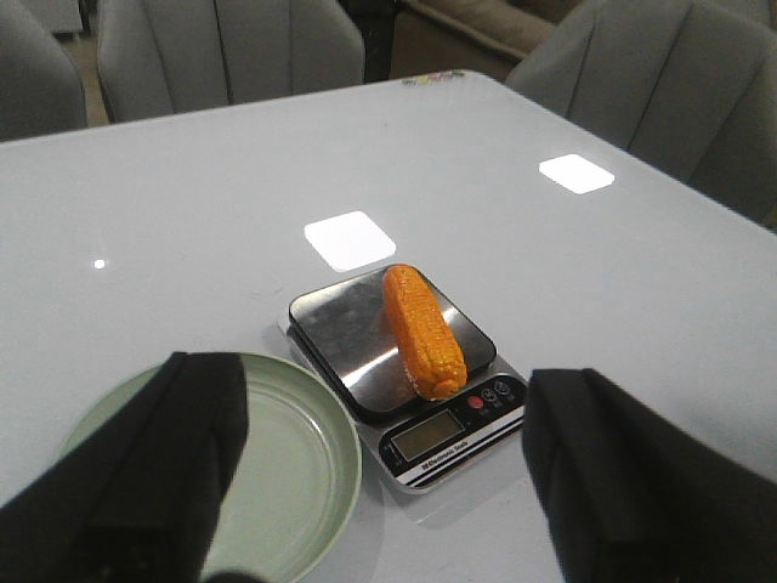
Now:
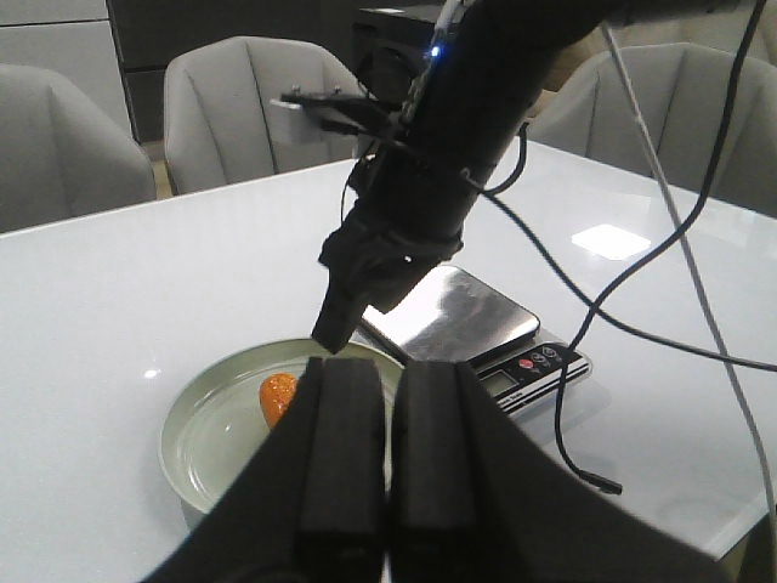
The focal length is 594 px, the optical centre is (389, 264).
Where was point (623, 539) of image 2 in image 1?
on the gripper
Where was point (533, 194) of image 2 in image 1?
[508, 164]
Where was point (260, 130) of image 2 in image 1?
[213, 41]
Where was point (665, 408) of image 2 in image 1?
hidden
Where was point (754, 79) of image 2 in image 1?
[759, 51]
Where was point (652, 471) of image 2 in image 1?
hidden
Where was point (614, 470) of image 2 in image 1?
hidden
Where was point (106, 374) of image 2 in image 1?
out of view
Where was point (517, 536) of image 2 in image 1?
on the gripper
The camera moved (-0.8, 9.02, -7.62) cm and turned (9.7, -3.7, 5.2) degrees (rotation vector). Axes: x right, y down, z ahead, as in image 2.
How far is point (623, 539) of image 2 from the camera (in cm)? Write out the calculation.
Same point in image 1: it moves with the camera, so can't triangulate
Depth ≈ 6.3 cm
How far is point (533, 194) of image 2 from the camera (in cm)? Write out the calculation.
Same point in image 1: (508, 164)
Lens distortion: small
With the camera's turn undone = (508, 164) rotated by (-9.7, 3.7, -5.2) degrees = (541, 253)
Disparity in y = 253 − 194 = 59 px
Pixels from centre = 253 − 264 = -11 px
Depth = (focal length × move down − pixels from centre × move ahead) ÷ disparity = (594 × 9.02 − (-11) × (-7.62)) ÷ 59 = (5357.88 − 83.82) ÷ 59 = 5274.06 ÷ 59 = 89.4 cm
